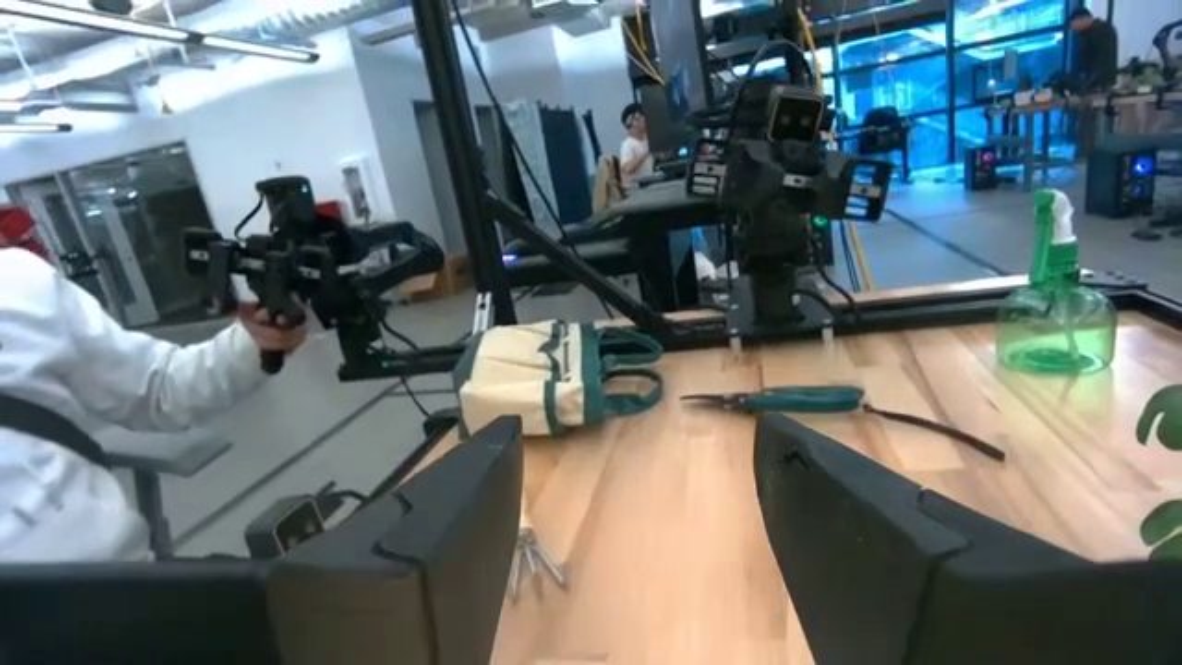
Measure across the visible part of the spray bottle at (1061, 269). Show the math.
Actual size ≈ 15.3 cm
Edges: (1053, 372), (1067, 197)
Size in the image = sqrt((1067 - 1053)^2 + (372 - 197)^2) = 176 px
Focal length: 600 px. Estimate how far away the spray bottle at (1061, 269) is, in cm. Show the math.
Depth = focal length * actual size / size in the image = 600 * 15.3 / 176 = 52.2 cm
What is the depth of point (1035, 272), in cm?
51.4
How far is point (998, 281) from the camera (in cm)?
77.9
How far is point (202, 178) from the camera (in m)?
4.846
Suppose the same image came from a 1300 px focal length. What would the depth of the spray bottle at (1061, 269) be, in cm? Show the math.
Depth = focal length * actual size / size in the image = 1300 * 15.3 / 176 = 113.0 cm
